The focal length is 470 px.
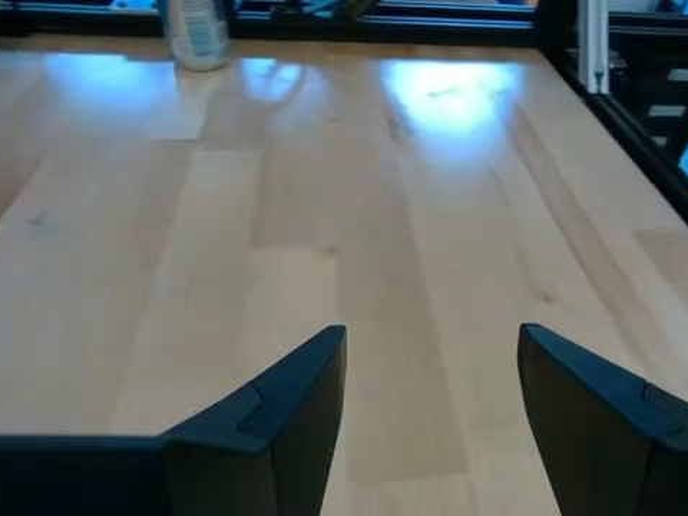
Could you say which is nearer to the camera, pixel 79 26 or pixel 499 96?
pixel 499 96

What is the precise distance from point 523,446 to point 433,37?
0.425 m

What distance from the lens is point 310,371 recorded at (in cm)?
7.9

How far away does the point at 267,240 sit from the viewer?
0.267m

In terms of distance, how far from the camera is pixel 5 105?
364 millimetres

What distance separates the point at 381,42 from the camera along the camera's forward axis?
0.478 metres

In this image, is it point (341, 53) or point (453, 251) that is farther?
point (341, 53)

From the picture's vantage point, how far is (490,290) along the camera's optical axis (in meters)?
0.243

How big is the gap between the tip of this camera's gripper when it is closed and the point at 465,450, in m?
0.098

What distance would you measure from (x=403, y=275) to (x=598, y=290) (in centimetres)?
10.8

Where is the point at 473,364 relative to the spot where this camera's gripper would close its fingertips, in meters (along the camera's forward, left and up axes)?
(0.102, -0.041, -0.029)

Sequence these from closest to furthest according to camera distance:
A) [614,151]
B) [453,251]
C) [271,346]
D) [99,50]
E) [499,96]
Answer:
1. [271,346]
2. [453,251]
3. [614,151]
4. [499,96]
5. [99,50]

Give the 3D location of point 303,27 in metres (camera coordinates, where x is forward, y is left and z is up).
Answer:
(0.467, 0.040, 0.229)

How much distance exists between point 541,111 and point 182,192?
29.7cm

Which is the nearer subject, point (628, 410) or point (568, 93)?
point (628, 410)

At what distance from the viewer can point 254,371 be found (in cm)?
20.8

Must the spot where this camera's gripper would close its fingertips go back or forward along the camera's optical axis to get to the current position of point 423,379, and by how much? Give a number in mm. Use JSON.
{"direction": "forward", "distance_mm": 97}

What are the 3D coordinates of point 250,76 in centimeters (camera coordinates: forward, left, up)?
(41.3, 8.1, 15.8)

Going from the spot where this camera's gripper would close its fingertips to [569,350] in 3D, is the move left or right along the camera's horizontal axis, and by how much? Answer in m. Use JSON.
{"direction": "right", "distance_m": 0.023}

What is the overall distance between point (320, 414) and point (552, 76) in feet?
1.520

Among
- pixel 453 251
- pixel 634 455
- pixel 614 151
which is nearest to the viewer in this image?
pixel 634 455

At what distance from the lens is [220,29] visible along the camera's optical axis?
397 millimetres

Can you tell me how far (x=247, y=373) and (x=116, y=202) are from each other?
0.487ft

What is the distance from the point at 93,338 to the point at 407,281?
151 mm

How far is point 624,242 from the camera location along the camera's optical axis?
271 millimetres

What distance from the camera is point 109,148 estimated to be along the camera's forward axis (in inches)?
12.92

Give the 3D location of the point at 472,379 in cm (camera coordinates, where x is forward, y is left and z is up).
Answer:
(20.5, -5.8, -5.5)
